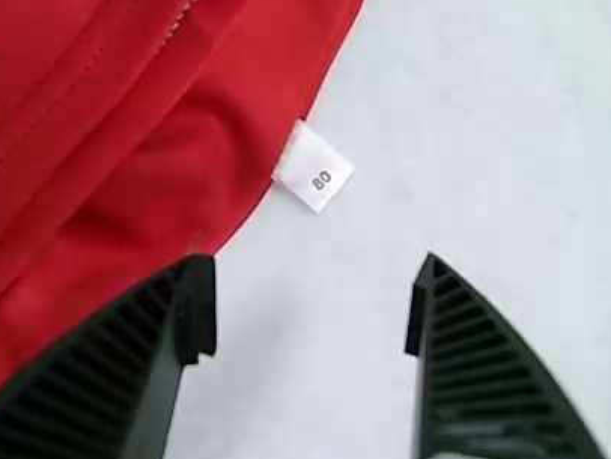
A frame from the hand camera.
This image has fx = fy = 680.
Question: Find the distance between the red shirt @ (x=53, y=136) and the surface at (x=238, y=139). Reply in plain English.
Answer: Roughly 4.1 centimeters in a straight line.

Question: Find the real distance, not the image one, between the surface at (x=494, y=127) and the surface at (x=306, y=401). Reply in plain English.
Answer: I'd say 8.2 centimeters.

Question: I need the actual distance from the surface at (x=215, y=145) to the surface at (x=163, y=173), not the on-screen one. Reply in plain English.
Answer: 1.4 centimeters

Question: Where along the depth axis is the red shirt @ (x=53, y=136), counting from the camera? Reply in plain English.
Answer: It's about 14.4 centimeters away.

Question: What's the distance to the surface at (x=29, y=2) from the camera position? Reply in plain English.
Answer: Somewhere near 14.1 centimeters.

Question: Find the real distance, not the image one, between the surface at (x=581, y=11) and the surface at (x=29, y=2). Reply in plain English.
Answer: My estimate is 12.2 centimeters.

Question: How far back from the lens is the surface at (x=163, y=173)? Reply in plain English.
Answer: Around 15.4 centimeters.

Question: Report the depth value at the surface at (x=215, y=145). Reply in plain English.
Answer: Looks like 15.5 centimeters.

